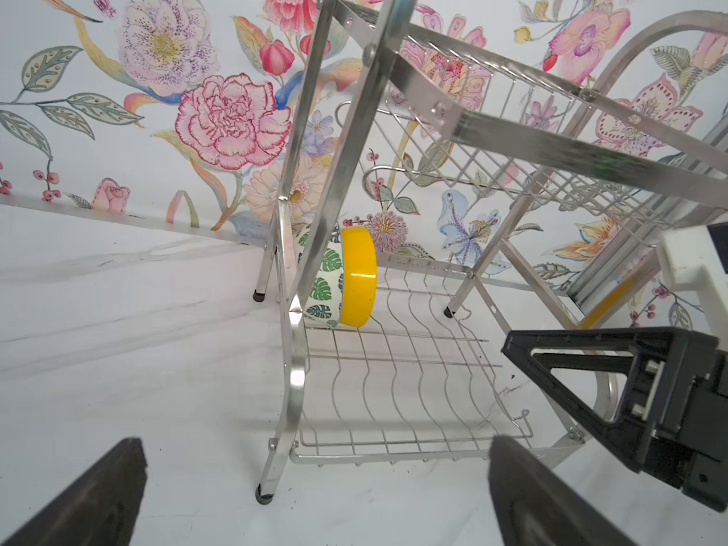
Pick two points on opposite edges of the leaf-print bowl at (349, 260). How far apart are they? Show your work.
True size ≈ 10.6 cm
Edge pixels: (332, 328), (362, 227)
Size in pixels = √((362 - 332)² + (328 - 227)²) = 105 px
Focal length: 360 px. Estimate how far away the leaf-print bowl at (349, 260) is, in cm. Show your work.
Depth = focal length · true size / size in pixels = 360 · 10.6 / 105 = 36.3 cm
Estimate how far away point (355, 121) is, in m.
0.195
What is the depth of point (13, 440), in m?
0.297
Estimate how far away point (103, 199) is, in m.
0.552
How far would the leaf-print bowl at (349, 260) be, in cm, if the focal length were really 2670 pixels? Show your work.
Depth = focal length · true size / size in pixels = 2670 · 10.6 / 105 = 269.5 cm
